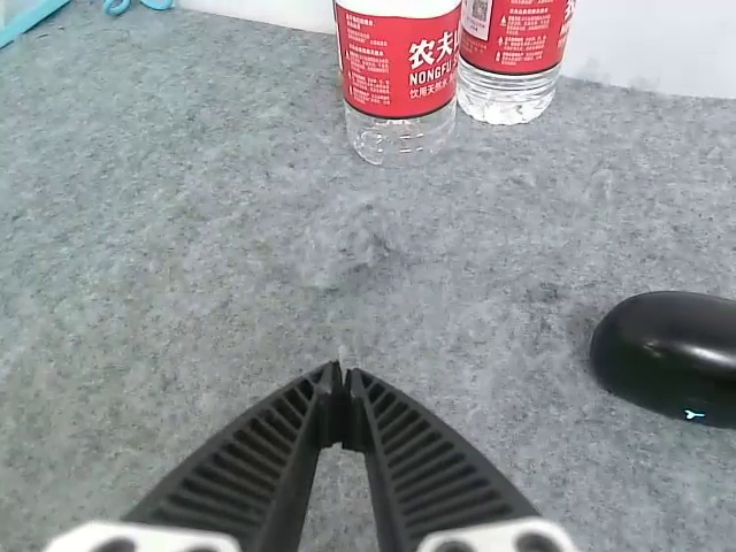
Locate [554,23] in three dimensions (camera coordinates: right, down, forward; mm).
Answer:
(88, -126, 260)

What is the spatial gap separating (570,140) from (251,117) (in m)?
0.188

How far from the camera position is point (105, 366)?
219mm

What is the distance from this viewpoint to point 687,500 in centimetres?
17.6

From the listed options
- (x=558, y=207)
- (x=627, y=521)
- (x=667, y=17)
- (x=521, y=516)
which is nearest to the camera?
(x=521, y=516)

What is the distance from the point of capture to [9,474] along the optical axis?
19.3 centimetres

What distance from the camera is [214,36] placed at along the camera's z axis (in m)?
0.379

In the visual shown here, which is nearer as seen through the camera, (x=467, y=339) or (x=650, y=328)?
(x=650, y=328)

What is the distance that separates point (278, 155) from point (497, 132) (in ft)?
0.412

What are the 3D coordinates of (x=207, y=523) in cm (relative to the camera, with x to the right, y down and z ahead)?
(-2.6, 3.7, 7.9)

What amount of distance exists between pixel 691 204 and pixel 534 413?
143 millimetres

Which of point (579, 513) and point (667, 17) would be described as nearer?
point (579, 513)

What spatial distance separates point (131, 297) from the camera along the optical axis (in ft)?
0.788

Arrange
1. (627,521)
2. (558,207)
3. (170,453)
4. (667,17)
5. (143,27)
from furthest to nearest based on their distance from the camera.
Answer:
(143,27) → (667,17) → (558,207) → (170,453) → (627,521)

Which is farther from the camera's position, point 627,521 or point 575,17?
point 575,17

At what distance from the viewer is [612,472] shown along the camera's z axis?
183 millimetres

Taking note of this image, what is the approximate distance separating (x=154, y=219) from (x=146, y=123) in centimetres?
8.6

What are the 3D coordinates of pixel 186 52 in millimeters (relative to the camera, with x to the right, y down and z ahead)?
(-136, -159, 368)

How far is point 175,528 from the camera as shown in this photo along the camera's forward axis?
0.247 feet

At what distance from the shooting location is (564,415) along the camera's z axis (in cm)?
19.6

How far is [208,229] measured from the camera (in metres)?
0.264

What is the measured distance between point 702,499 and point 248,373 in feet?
0.563
